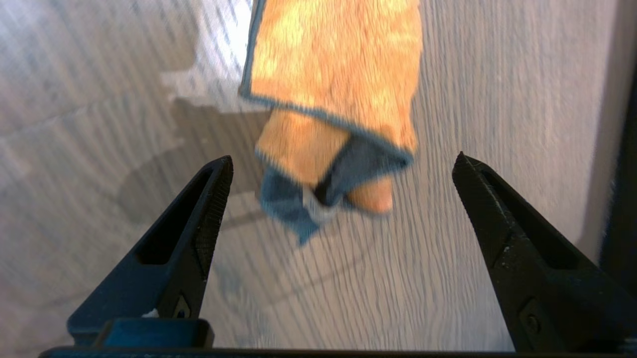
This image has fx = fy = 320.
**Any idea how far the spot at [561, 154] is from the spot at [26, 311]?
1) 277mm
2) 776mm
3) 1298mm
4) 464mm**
4

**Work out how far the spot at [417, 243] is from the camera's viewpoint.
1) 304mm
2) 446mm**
1

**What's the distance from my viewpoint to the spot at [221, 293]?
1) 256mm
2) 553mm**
1

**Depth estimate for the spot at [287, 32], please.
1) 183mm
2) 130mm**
1

